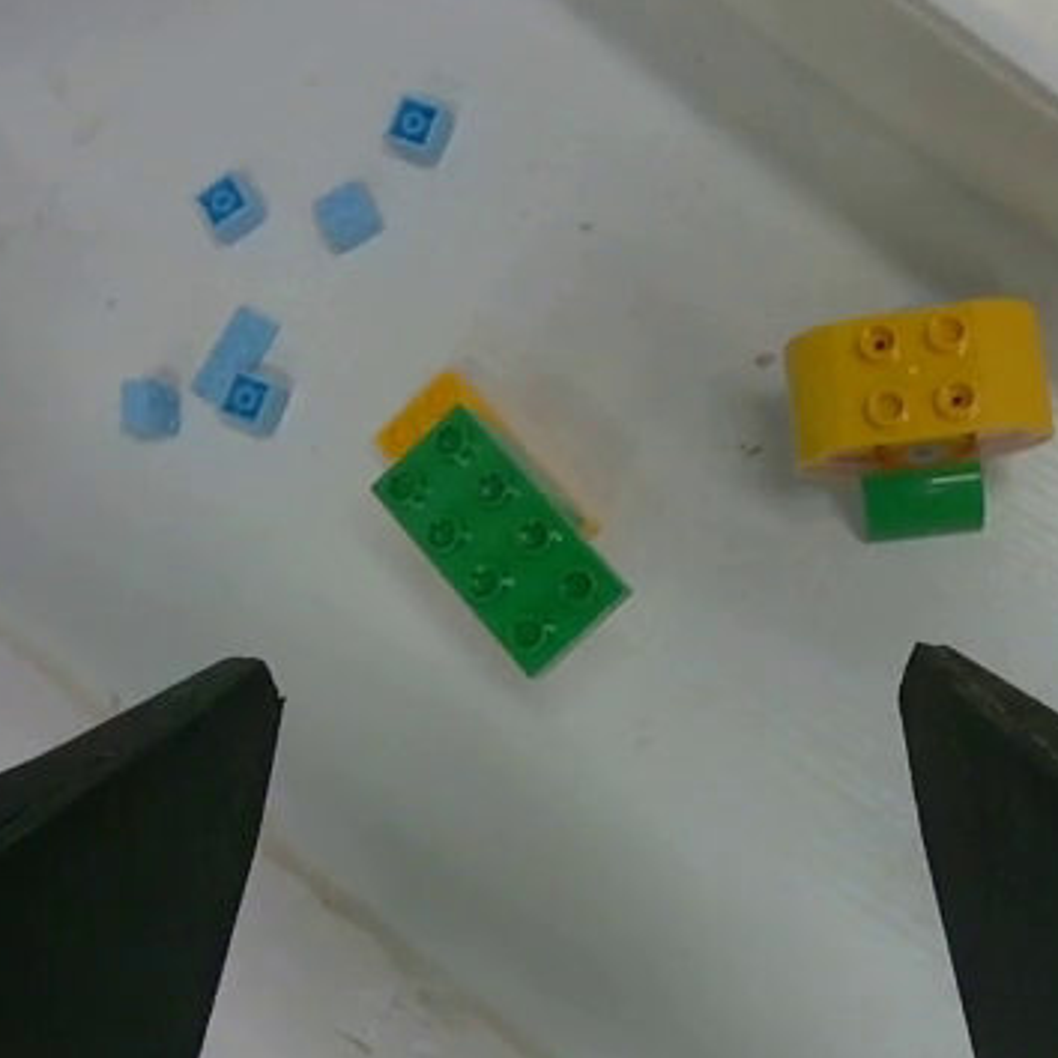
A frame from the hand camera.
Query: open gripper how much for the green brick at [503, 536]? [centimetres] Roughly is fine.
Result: It's about 3 centimeters across.
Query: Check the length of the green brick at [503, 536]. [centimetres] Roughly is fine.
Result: That's around 6 centimeters.
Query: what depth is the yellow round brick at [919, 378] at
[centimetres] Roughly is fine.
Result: The yellow round brick at [919, 378] sits about 28 centimeters away.
